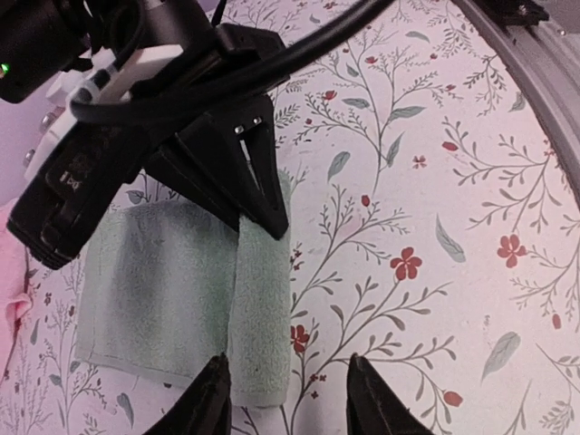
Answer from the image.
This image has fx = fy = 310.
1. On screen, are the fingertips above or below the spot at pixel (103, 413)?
Above
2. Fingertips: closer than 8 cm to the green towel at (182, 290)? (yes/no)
No
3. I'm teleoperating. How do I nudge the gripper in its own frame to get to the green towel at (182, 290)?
7.3 cm left, 4.7 cm down, 9.5 cm forward
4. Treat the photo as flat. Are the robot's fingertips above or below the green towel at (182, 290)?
Below
